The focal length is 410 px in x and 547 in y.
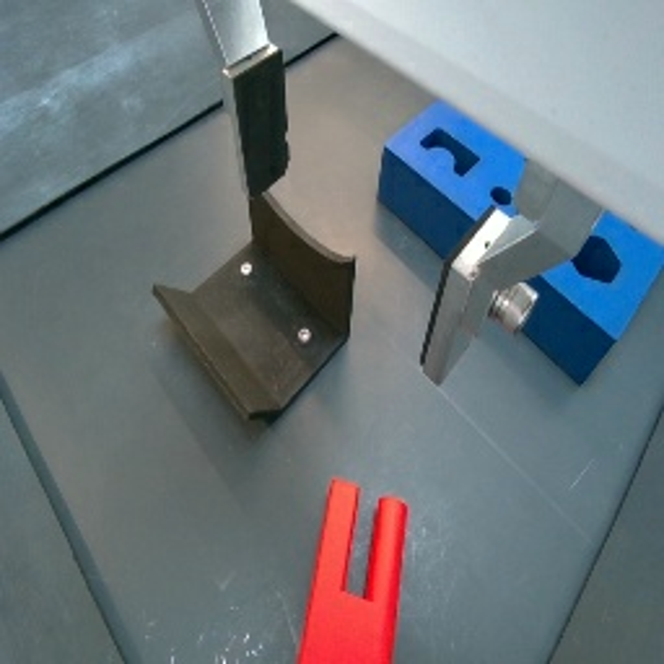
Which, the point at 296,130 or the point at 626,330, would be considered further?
the point at 296,130

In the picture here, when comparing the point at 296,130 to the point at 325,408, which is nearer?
the point at 325,408

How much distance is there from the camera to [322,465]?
294 millimetres

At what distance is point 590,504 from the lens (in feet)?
0.93

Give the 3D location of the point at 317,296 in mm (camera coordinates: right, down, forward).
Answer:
(-6, -22, 338)

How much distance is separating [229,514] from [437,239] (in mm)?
256

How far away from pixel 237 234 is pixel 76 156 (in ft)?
0.59

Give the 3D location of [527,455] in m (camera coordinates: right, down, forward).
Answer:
(0.152, 0.069, 0.300)

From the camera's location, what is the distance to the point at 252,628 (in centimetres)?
24.7

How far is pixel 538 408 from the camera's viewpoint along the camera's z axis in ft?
1.04

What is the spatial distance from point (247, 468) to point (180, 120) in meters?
0.33

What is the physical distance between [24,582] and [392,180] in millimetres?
361

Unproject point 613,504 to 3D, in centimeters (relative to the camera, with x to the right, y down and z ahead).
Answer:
(20.6, 9.2, 28.5)

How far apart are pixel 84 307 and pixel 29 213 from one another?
0.362ft

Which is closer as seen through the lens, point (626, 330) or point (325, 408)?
point (325, 408)

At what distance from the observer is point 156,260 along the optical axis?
379mm

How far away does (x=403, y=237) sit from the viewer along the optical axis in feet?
1.30

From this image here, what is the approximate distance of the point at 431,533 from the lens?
0.27 metres

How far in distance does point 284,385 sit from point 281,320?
47 mm

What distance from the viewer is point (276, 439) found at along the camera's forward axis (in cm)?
30.2

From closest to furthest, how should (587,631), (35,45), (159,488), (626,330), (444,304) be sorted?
1. (444,304)
2. (587,631)
3. (159,488)
4. (626,330)
5. (35,45)

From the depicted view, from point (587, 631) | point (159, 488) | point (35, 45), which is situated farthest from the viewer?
point (35, 45)

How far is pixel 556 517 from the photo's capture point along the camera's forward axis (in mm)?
280
